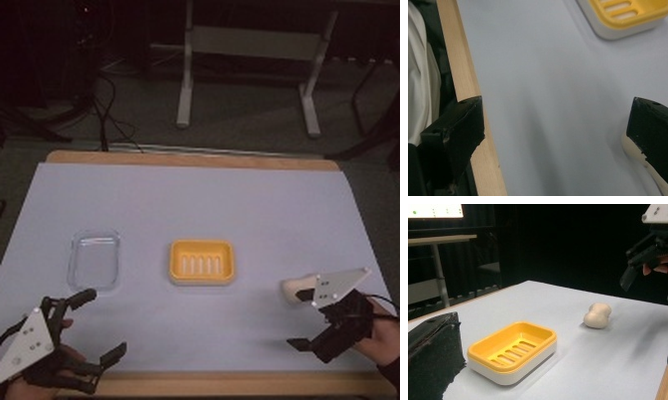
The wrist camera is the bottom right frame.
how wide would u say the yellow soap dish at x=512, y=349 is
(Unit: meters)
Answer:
0.134 meters
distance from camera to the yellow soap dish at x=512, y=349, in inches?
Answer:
14.4 inches
